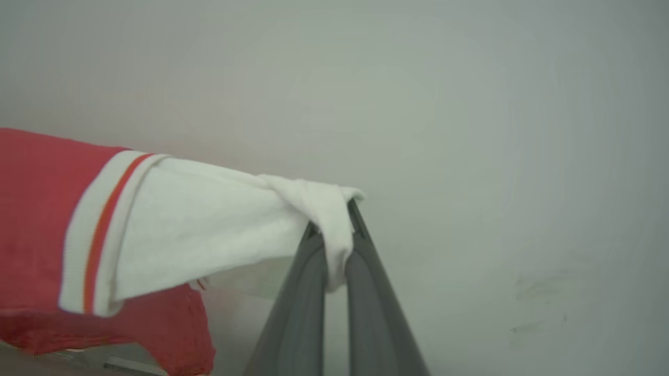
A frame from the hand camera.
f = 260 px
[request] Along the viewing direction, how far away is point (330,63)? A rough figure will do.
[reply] About 9 in
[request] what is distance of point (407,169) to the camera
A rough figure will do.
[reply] About 11 in
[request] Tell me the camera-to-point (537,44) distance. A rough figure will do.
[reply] About 9 in
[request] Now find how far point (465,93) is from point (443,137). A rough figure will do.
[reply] About 2 in
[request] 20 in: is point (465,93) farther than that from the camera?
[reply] No
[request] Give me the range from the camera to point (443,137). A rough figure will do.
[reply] About 10 in
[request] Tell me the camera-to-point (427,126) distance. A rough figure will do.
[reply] About 10 in
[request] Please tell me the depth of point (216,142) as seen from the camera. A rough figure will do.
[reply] About 11 in
